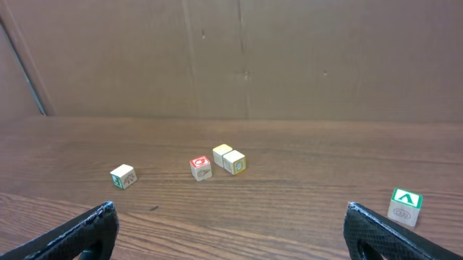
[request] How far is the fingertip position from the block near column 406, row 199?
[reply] About 304 mm
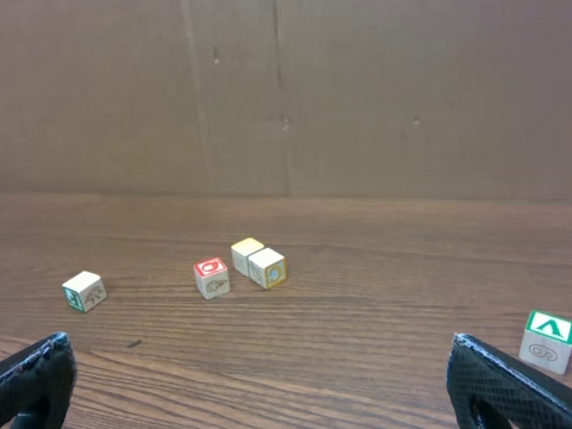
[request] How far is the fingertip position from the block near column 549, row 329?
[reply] About 304 mm
